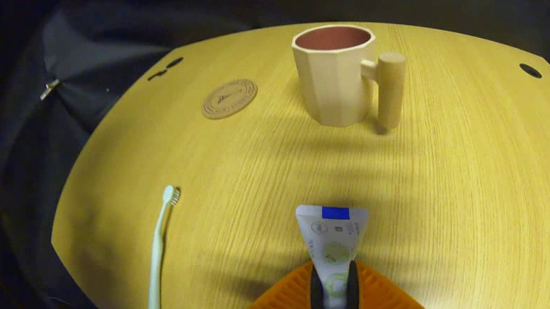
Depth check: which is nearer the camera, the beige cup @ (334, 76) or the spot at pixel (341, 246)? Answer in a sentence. The spot at pixel (341, 246) is nearer.
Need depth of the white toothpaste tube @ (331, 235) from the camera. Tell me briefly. Approximately 128 millimeters.
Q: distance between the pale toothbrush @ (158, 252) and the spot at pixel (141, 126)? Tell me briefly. About 289 millimeters.
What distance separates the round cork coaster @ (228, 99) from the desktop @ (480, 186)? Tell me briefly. ~343 millimeters
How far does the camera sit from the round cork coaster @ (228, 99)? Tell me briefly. Roughly 331 millimeters.
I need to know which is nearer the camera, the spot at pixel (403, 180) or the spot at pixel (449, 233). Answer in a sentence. That's the spot at pixel (449, 233).
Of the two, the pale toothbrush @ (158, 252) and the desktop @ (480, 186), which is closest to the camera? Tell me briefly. The desktop, it seems.
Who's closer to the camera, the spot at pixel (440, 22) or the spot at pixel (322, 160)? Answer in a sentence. That would be the spot at pixel (322, 160).
